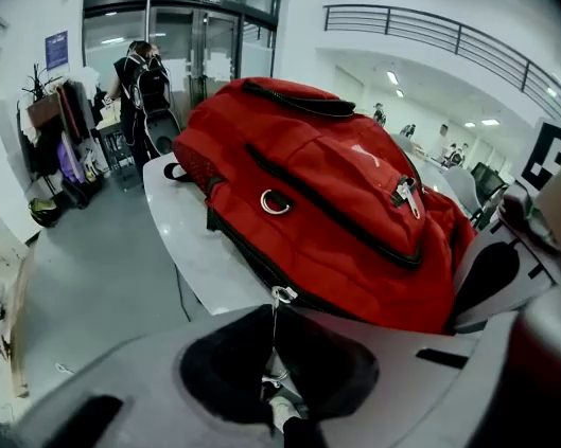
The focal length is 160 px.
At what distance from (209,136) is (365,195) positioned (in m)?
0.185

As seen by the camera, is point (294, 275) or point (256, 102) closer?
point (294, 275)

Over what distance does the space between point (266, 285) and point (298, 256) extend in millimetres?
35

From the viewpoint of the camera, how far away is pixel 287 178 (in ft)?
0.496

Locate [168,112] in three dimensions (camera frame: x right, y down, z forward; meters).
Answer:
(-0.929, -0.951, 1.020)

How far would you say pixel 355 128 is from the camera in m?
0.222

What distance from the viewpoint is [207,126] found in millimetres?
171

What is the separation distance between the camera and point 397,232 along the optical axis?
12.8cm

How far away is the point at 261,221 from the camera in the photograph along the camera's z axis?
0.450 ft

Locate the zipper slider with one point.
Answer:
(279, 293)

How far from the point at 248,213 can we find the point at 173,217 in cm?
10.3

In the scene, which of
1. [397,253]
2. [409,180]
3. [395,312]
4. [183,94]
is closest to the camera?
[395,312]

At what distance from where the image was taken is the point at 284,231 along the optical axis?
0.470 ft

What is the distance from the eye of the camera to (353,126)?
0.222m

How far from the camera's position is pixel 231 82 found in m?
0.149

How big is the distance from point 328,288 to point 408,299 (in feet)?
0.235

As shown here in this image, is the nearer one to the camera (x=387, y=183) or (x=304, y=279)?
(x=304, y=279)

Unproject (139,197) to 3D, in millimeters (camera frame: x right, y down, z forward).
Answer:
(-1459, -289, 1322)
